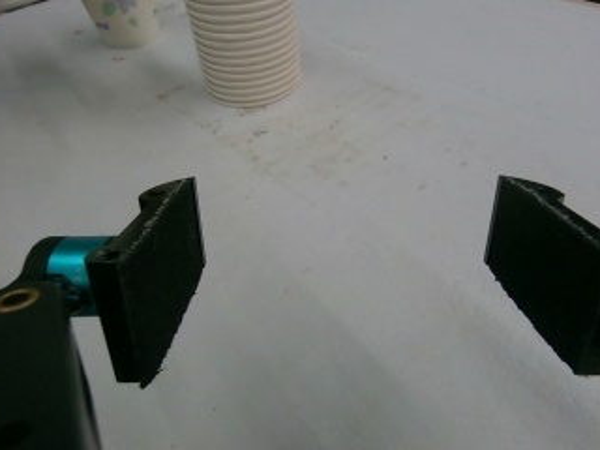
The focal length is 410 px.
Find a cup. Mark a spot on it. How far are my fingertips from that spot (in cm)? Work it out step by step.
Where the fingertips would meet: at (344, 248), depth ≈ 11.2 cm
Cup: at (124, 30), depth ≈ 36.1 cm
Forward = object depth − fingertip depth = 36.1 − 11.2 = 24.9 cm
Right of the fingertips ≈ -17.7 cm
Down from the fingertips ≈ -17.9 cm
Straight-line distance = √(forward² + right² + down²) = √(24.9² + (-17.7)² + (-17.9)²) = 35.4 cm
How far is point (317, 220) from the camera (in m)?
0.208
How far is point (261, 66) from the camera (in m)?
0.271
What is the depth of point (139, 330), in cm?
7.5
